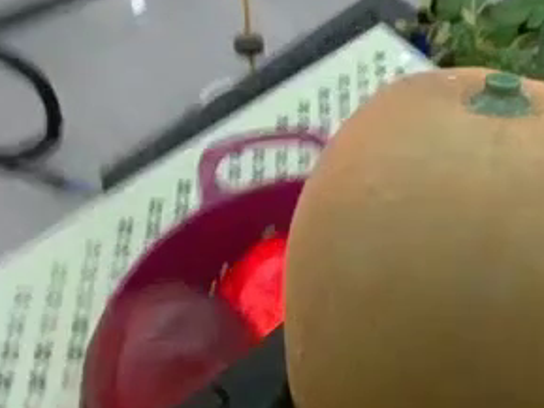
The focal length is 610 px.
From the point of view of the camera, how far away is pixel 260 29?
180.3cm

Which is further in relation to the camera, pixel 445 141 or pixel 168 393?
pixel 168 393

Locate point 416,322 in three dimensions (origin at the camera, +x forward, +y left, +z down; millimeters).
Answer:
(61, -15, 12)

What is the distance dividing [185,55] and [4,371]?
5.034 ft

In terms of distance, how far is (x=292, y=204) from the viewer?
0.23 m

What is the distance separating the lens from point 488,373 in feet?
0.20

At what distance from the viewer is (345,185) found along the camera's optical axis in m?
0.07

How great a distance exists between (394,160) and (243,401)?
33 millimetres

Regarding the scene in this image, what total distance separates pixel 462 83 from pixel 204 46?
5.653 ft

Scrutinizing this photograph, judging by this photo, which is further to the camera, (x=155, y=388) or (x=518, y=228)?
(x=155, y=388)

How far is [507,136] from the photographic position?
6.4 centimetres

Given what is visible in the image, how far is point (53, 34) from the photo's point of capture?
1707 mm

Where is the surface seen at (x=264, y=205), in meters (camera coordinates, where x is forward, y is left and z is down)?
(0.224, 0.002, 0.001)

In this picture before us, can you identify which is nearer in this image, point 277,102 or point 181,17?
point 277,102

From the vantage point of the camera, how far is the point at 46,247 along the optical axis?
10.96 inches

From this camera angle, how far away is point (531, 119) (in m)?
0.07

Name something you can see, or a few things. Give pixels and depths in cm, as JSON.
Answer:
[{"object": "brown-green oval fruit", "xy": [486, 254], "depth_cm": 5.9}]

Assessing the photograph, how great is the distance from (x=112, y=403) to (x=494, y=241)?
0.418 feet
